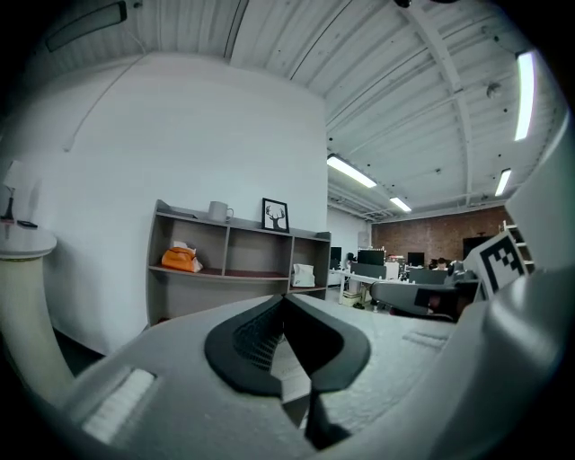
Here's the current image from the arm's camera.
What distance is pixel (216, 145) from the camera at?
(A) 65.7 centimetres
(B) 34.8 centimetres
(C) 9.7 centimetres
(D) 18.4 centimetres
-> (A)
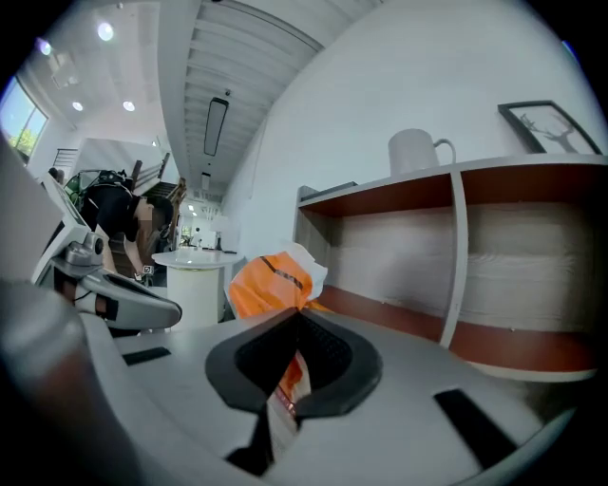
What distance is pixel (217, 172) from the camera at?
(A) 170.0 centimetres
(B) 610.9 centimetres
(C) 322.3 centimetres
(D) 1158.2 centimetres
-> (C)
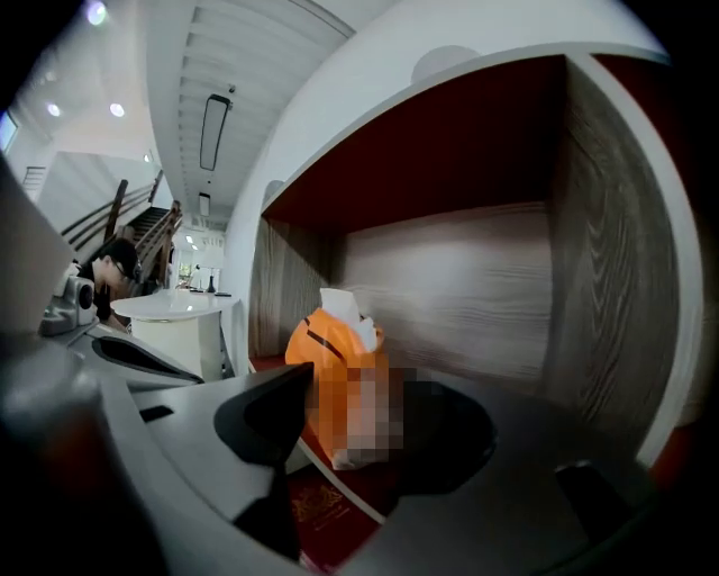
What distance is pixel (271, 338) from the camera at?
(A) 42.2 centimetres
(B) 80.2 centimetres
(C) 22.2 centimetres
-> (C)
